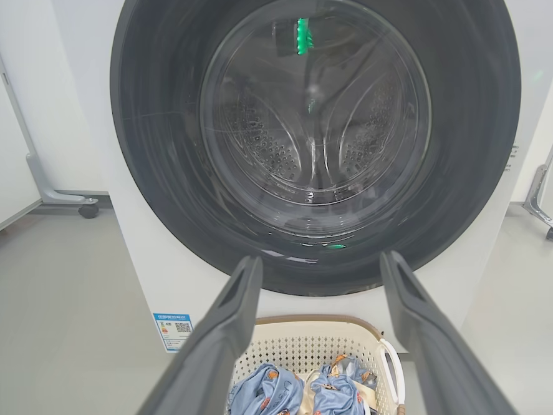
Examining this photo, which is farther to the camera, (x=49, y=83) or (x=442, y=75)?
(x=49, y=83)

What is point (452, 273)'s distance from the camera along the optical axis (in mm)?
477

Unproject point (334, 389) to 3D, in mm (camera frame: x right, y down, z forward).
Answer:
(91, 290, 457)

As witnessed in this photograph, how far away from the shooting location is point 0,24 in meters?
0.905

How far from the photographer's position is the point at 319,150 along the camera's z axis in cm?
45.4

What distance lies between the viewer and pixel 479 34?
0.294 meters

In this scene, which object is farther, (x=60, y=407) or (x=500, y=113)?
(x=60, y=407)

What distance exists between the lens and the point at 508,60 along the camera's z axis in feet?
0.963

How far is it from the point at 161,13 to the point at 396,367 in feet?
1.729

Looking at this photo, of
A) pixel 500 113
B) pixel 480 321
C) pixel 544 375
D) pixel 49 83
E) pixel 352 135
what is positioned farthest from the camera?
pixel 49 83

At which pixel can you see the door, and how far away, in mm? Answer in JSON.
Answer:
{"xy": [165, 143], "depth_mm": 396}

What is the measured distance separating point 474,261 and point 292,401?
377mm

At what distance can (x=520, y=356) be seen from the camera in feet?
1.872

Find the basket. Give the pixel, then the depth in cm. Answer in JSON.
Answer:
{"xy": [290, 349], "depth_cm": 54.7}

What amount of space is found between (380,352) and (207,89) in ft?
1.523

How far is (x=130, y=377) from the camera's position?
59.3 centimetres

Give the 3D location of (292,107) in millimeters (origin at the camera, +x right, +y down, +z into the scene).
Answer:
(23, -137, 427)

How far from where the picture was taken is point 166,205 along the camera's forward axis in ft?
1.400

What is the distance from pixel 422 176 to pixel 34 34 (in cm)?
109.0
